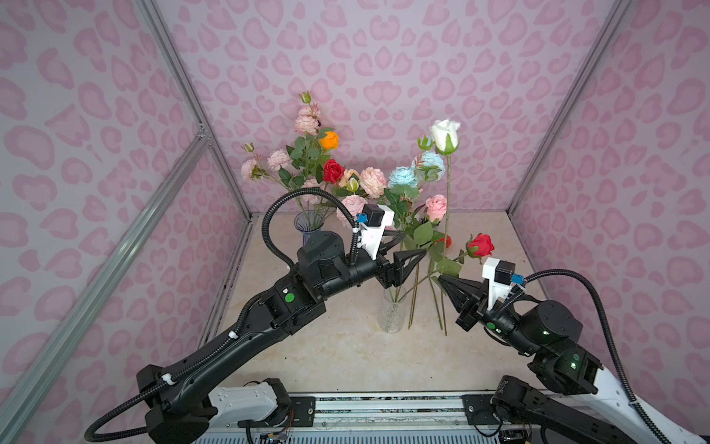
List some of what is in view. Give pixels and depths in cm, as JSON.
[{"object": "peach rose stem", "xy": [348, 174], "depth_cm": 71.3}, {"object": "pink peony branch with bud", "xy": [253, 169], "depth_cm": 85.5}, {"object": "orange rose stem", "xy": [308, 154], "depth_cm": 85.7}, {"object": "striped pink peony branch", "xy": [372, 180], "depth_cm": 67.9}, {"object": "right aluminium frame strut", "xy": [622, 8], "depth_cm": 70.2}, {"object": "small pink peony sprig", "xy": [307, 120], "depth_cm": 79.6}]
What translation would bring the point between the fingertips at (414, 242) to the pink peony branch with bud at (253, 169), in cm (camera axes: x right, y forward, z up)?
-44.4, 30.7, 21.9
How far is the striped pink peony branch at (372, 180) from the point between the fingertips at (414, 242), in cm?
21.3
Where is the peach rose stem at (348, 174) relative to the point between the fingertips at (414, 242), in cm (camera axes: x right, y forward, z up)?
-14.2, 16.6, 17.2
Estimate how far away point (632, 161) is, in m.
0.72
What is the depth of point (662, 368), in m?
0.66
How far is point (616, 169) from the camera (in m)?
0.77
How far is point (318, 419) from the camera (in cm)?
73.8
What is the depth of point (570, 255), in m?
0.94
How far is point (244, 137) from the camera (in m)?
0.99
